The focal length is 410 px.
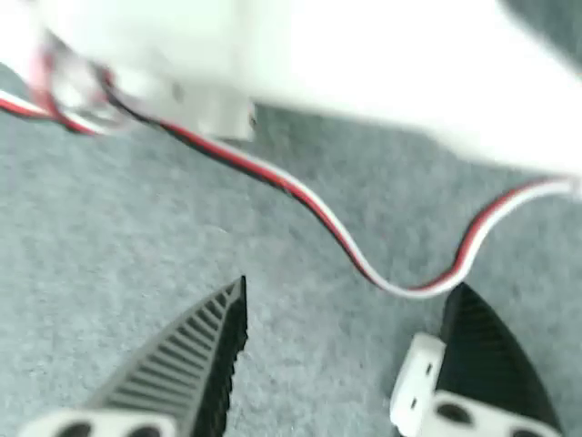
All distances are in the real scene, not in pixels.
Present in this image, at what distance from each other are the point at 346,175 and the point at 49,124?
0.710 ft

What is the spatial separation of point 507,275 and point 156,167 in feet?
0.721

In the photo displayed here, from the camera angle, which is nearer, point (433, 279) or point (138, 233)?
point (433, 279)

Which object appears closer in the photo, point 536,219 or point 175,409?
point 175,409

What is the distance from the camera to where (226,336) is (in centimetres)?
10.3

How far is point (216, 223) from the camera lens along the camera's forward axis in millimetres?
265

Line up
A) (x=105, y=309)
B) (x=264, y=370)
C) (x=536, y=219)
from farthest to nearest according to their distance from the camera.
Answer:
(x=105, y=309) → (x=264, y=370) → (x=536, y=219)

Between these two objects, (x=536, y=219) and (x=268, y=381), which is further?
(x=268, y=381)

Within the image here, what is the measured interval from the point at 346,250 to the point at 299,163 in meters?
0.058

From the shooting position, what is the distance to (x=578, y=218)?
0.663ft

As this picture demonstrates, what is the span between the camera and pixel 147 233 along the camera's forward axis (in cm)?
28.2

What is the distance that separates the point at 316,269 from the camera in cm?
24.8

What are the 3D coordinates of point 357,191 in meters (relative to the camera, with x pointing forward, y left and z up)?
(0.232, -0.039, 0.016)

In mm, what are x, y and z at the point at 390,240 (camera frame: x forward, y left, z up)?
(231, -57, -12)

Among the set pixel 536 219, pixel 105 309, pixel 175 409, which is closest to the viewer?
pixel 175 409

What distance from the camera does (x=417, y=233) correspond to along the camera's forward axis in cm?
22.6

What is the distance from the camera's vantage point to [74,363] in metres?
0.319

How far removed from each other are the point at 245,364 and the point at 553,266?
190mm

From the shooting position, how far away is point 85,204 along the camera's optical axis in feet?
0.968

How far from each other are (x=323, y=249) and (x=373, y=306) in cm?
4.4

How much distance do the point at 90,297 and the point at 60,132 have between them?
4.74 inches

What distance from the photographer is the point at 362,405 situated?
0.252 m

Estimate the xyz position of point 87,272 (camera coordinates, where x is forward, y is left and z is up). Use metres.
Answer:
(0.302, 0.148, -0.038)
